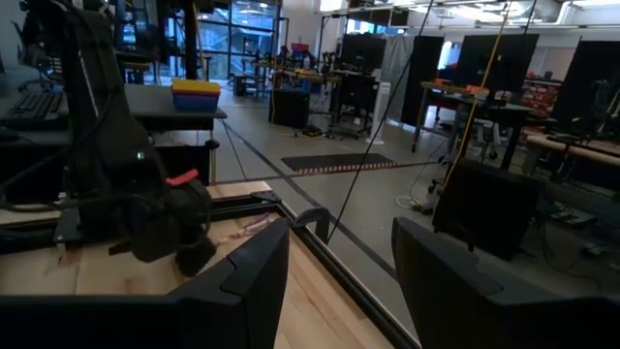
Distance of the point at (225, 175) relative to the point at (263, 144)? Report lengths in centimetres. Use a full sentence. From the point at (263, 144) to the point at (225, 175) it is 108.3 centimetres.
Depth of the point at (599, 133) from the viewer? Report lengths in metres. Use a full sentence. The estimated depth of the point at (599, 133) from the camera is 2.323 metres.
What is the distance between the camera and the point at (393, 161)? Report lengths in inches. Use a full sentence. Relative to the camera, the point at (393, 161) sits at a depth of 156.0 inches.
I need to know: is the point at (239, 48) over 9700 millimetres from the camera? No.
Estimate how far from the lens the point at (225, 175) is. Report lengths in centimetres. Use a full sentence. Relative to the camera, the point at (225, 175) sits at a depth of 294.9 centimetres.
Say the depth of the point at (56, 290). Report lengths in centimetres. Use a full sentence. The distance between the lens and the point at (56, 290) is 45.8 centimetres.
